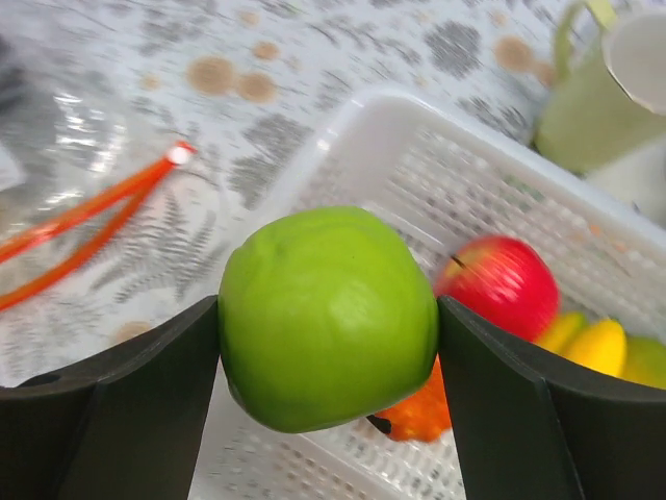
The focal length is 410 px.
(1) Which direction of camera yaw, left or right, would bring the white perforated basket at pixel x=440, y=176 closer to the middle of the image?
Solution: right
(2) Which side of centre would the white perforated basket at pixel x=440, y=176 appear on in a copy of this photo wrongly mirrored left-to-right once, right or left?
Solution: left
